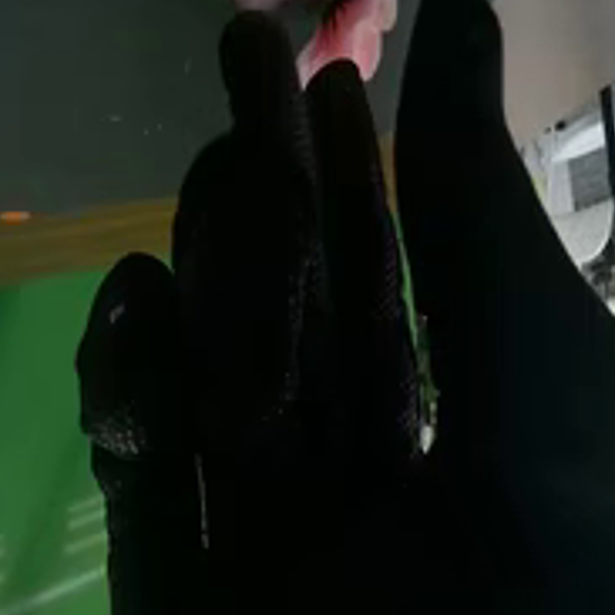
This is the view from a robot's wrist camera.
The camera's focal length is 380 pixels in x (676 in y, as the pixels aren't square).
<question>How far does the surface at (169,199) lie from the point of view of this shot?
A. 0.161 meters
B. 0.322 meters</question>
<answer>B</answer>
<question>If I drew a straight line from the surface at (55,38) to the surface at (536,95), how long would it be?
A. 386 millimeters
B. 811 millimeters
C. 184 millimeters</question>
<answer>A</answer>
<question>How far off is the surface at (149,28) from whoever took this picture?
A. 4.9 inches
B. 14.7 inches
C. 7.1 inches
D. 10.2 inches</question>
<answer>C</answer>
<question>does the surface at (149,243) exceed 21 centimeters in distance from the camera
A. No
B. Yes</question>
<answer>B</answer>
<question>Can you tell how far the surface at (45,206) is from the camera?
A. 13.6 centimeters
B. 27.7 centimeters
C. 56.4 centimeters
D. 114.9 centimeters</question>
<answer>B</answer>
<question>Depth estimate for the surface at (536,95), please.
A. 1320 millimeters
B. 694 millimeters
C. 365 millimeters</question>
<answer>C</answer>
